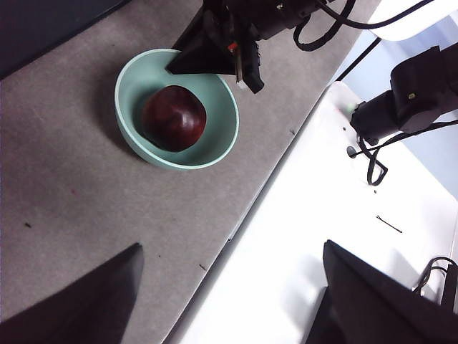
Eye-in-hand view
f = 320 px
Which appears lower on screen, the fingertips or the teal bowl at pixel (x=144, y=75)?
the fingertips

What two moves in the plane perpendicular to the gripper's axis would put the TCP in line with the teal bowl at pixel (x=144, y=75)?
left 9.0 cm, up 4.8 cm

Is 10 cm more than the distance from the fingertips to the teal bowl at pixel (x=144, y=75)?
no

